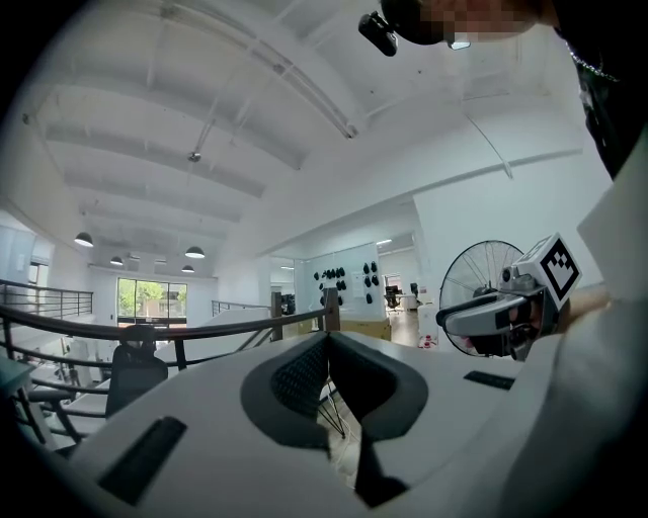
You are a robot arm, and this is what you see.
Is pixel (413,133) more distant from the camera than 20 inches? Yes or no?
yes
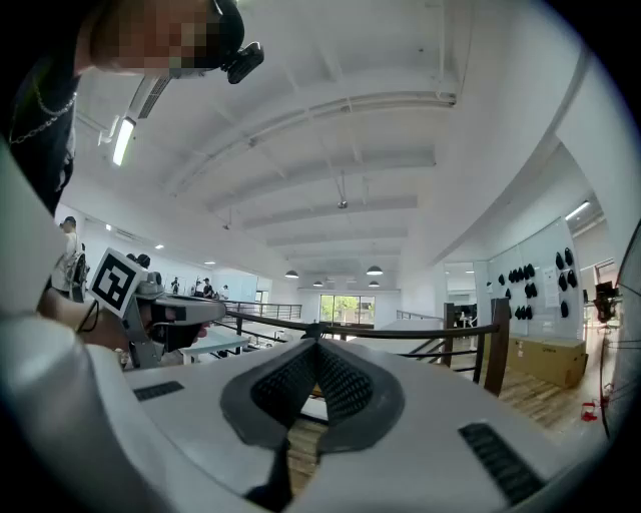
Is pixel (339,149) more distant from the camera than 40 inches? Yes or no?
yes
